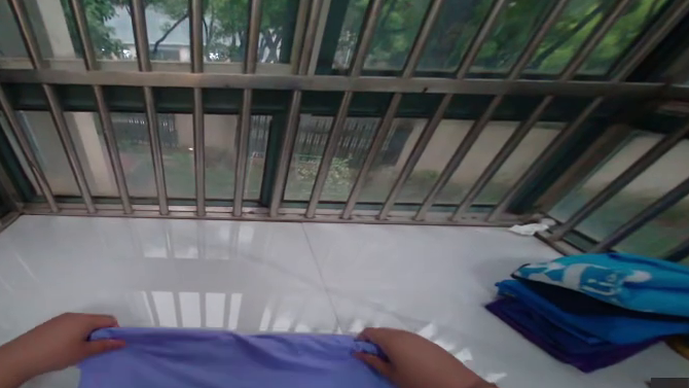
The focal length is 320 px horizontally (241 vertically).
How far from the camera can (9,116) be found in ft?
1.708

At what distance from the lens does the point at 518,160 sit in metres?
1.115

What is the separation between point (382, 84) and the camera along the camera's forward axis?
75.2 cm

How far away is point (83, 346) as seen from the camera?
0.923 feet

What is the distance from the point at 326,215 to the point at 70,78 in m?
0.726

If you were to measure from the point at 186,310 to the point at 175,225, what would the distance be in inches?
23.71

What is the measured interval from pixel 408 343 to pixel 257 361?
20.1cm

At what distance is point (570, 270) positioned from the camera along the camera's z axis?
0.661 m

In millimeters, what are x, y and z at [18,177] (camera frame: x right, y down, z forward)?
(-856, -90, 656)

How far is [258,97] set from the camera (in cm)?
72.2

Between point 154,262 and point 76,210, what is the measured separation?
330 mm

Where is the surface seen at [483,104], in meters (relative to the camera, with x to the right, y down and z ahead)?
(0.256, -0.230, 0.872)

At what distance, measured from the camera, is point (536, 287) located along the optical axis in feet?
2.323

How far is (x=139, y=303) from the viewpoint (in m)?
1.030

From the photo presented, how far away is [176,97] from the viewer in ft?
2.296

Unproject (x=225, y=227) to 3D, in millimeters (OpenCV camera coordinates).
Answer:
(-333, 120, 881)
